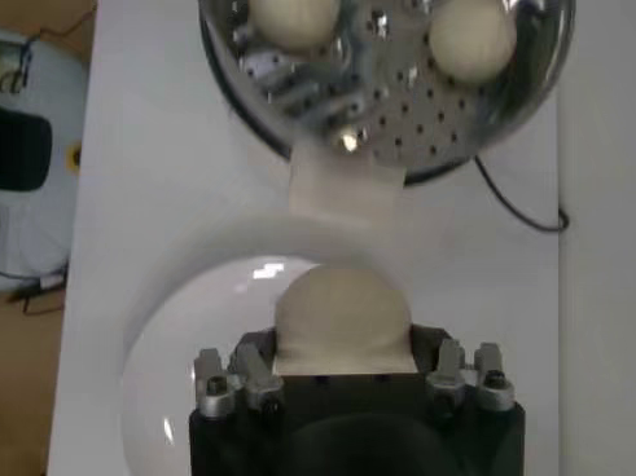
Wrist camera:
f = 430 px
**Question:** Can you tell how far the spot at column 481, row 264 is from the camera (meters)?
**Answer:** ~0.534 m.

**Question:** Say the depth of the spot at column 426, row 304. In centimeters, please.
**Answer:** ~51.8 cm.

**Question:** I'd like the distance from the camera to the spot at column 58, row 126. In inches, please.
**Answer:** ~37.9 in.

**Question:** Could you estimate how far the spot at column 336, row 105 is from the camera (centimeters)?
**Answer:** ~37.5 cm.

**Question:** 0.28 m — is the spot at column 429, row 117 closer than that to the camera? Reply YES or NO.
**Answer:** NO.

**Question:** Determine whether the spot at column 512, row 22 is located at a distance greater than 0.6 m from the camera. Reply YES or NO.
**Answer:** NO.

